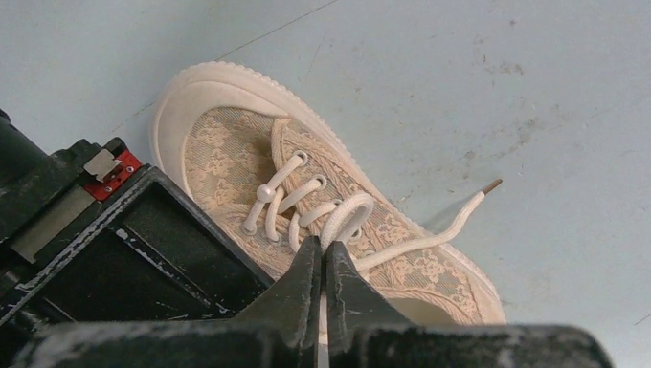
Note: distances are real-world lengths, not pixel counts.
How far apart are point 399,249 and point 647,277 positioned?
0.184m

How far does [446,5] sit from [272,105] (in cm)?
12.4

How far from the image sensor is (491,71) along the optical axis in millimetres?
251

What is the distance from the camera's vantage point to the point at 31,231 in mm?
123

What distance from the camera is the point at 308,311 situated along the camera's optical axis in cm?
8.4

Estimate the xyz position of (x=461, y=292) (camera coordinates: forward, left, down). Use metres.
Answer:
(0.205, -0.069, 0.055)

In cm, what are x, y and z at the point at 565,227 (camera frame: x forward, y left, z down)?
(25.9, -15.4, 2.8)

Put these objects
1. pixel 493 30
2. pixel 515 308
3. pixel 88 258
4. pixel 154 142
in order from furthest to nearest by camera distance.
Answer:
pixel 515 308
pixel 493 30
pixel 154 142
pixel 88 258

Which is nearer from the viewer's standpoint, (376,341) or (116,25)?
(376,341)

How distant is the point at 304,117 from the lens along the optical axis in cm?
22.6

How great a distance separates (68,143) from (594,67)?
1.116 feet

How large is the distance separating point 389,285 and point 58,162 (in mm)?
145

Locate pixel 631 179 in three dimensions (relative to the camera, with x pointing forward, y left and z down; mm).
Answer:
(252, -191, -3)

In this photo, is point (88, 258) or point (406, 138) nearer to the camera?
point (88, 258)

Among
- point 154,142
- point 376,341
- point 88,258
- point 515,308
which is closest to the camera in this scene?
point 376,341

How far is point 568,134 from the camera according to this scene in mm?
252

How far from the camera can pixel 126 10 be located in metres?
0.265

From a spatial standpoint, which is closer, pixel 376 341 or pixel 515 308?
pixel 376 341

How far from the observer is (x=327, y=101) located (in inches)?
10.30

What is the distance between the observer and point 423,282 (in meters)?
0.201

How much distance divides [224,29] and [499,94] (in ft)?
0.575

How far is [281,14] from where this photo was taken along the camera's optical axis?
25.8 centimetres

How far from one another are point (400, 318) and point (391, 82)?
20.1 cm
